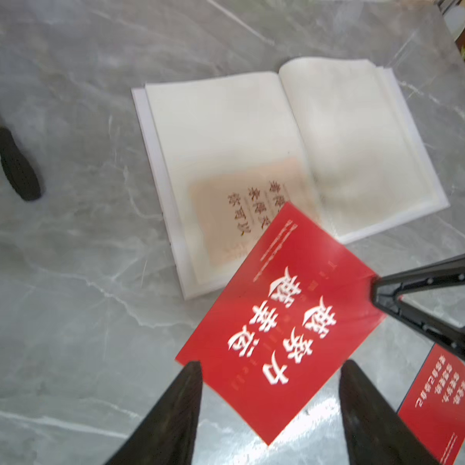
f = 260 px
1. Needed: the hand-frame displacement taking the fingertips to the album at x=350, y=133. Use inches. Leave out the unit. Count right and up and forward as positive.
[+4.7, +1.3, +13.7]
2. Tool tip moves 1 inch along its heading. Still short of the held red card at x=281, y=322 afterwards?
Yes
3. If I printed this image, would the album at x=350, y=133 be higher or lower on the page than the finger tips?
Higher
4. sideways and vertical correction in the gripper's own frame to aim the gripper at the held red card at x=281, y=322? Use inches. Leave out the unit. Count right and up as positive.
[+0.3, -1.8]
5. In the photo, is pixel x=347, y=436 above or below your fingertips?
Below
